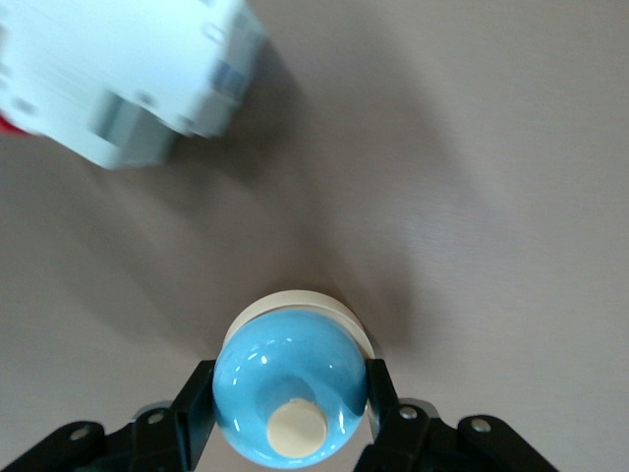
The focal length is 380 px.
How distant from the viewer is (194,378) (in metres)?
0.139

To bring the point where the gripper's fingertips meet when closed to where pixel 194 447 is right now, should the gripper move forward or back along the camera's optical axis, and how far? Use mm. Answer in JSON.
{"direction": "back", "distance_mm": 42}

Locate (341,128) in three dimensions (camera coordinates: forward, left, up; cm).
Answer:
(14.4, -0.9, 4.1)

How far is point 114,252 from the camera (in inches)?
6.35

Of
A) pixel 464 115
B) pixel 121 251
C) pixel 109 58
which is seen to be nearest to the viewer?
pixel 109 58

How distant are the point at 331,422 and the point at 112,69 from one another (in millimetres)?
128

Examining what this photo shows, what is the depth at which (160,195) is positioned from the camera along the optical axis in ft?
0.508

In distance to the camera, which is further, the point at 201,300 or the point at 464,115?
the point at 201,300

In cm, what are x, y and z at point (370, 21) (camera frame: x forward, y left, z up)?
(13.5, -1.9, 7.8)

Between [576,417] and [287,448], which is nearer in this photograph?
[287,448]

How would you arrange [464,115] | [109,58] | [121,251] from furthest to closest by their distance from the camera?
[121,251] > [464,115] > [109,58]

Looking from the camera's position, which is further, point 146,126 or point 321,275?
point 321,275

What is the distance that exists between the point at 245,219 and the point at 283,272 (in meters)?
0.027

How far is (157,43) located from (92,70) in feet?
0.072

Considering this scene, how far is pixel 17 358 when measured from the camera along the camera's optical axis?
0.175 m

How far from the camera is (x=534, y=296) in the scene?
0.153 metres

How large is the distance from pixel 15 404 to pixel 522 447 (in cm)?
21.5

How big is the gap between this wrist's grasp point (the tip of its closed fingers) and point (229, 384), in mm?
43

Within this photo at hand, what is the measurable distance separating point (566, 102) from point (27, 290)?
0.233 metres

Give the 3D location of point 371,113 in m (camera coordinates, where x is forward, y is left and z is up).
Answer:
(0.142, -0.021, 0.046)

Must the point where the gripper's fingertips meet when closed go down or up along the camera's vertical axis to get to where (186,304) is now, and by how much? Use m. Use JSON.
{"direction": "up", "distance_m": 0.031}

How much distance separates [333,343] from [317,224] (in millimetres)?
49

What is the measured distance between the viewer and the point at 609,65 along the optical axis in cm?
13.3

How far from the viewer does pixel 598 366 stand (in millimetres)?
158

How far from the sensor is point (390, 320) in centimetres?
15.9

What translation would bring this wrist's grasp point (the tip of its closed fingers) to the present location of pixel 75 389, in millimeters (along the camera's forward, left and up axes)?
(12, 102, -12)

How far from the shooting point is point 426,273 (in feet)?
0.506
